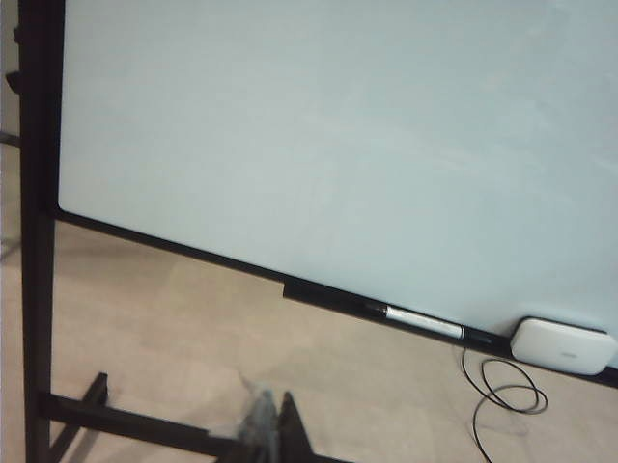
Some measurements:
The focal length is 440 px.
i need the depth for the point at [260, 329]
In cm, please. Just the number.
145.5
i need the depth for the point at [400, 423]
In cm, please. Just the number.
128.9
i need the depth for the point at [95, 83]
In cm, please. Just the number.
47.2
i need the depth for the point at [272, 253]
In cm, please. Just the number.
55.7
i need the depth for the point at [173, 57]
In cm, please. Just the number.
45.6
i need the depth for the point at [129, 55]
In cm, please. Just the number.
45.7
